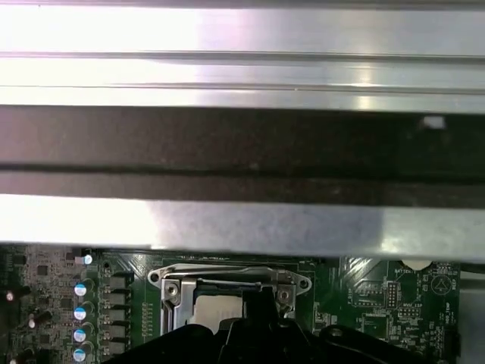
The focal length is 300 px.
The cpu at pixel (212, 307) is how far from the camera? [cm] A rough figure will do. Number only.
18
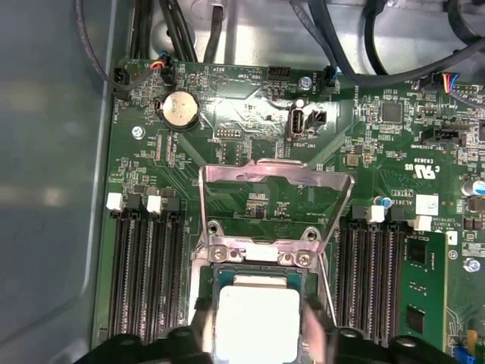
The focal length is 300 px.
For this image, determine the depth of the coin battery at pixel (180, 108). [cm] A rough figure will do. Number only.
17
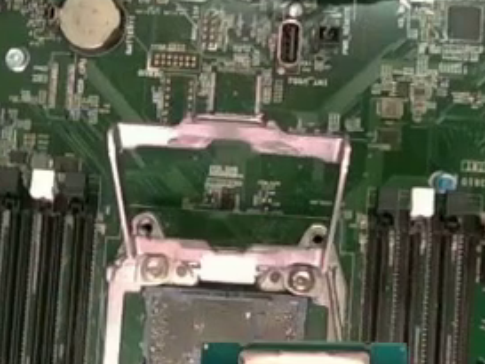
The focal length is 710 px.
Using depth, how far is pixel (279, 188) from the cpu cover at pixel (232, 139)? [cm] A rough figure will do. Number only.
2
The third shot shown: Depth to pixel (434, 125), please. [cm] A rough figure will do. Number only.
23
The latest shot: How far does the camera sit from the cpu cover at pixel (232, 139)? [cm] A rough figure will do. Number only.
23
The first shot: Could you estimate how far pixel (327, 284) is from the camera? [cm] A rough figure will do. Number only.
19
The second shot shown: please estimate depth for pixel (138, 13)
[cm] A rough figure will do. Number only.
19
